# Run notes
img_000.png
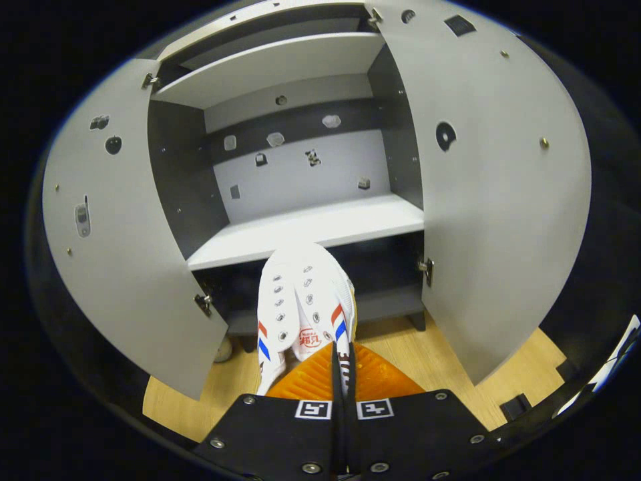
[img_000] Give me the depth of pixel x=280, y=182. I'd estimate 583 millimetres.
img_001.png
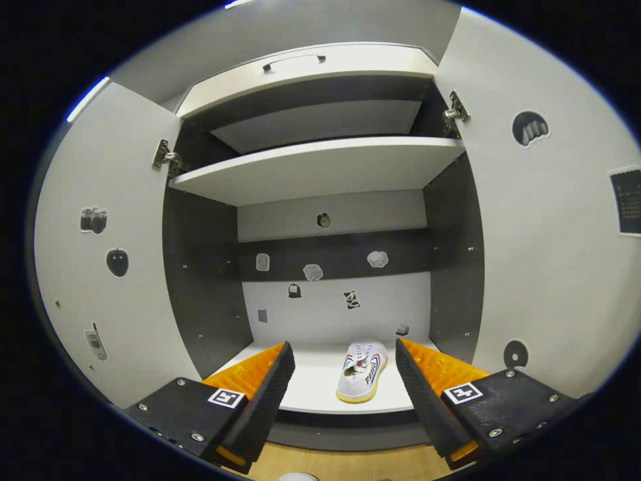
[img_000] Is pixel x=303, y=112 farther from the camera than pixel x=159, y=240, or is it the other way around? Probably pixel x=303, y=112.
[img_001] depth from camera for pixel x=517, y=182 Around 124 millimetres.
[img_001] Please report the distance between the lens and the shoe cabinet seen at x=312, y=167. Maybe 315 millimetres.
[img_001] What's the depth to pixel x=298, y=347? Close to 540 millimetres.
